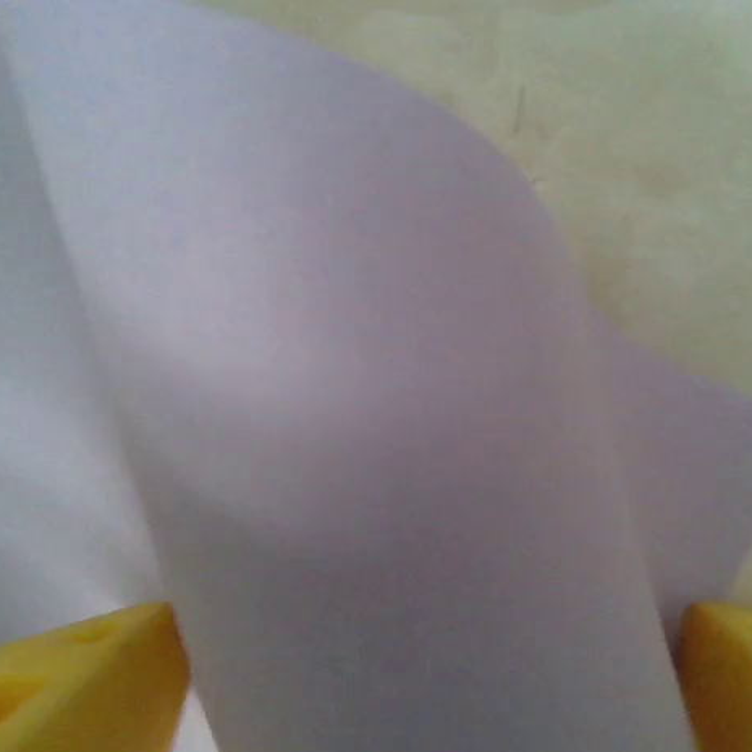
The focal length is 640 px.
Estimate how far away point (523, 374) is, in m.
0.090
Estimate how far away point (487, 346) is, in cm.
8.9
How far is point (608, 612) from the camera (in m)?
0.091
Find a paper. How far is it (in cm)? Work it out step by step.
Pixel: (379, 440)
Opposite edges: (215, 723), (422, 102)
Apparent span = √((422 - 215)² + (723 - 102)²) = 655 px
Real span ≈ 9.9 cm
Distance = focal length × real span / apparent span = 640 × 9.9 / 655 = 9.7 cm
